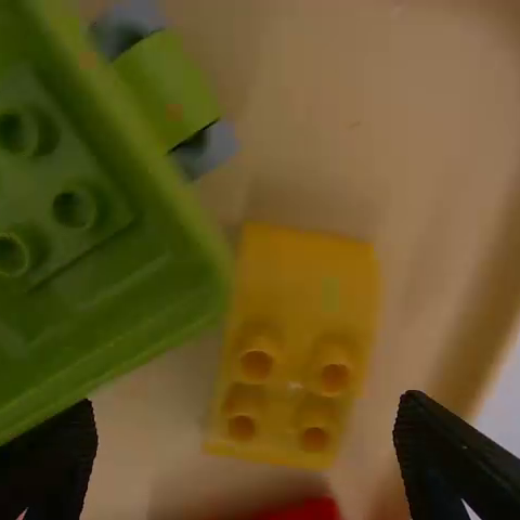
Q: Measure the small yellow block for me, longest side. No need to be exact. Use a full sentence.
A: The real-world length of the small yellow block comes to approximately 6 cm.
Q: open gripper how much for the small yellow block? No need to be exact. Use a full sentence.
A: The true width of the small yellow block is 3 cm.
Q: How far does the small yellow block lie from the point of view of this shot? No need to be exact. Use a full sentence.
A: From where the picture was taken, the small yellow block is about 9 cm away.
